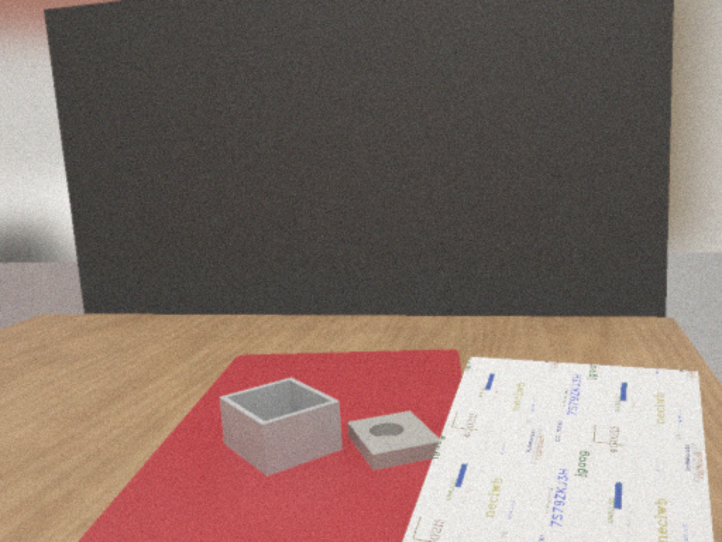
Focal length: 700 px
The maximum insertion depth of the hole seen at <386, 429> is 10mm.
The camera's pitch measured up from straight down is 79°.
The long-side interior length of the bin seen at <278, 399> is 62mm.
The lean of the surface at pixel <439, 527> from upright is 73°.
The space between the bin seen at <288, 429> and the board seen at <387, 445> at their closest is 11mm.
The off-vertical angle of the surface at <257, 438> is 0°.
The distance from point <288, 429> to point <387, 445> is 70mm.
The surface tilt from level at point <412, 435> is 0°.
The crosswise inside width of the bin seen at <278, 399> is 54mm.
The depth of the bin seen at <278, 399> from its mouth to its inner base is 34mm.
